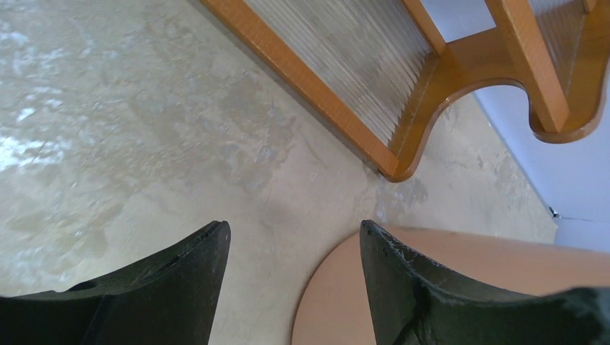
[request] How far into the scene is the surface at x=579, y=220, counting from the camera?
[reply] 72.5 centimetres
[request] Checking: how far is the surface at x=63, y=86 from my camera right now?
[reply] 17.8 centimetres
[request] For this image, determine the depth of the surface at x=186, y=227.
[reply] 22.1 centimetres
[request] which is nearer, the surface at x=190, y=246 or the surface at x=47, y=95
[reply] The surface at x=190, y=246
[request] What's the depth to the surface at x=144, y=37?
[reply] 20.2 centimetres
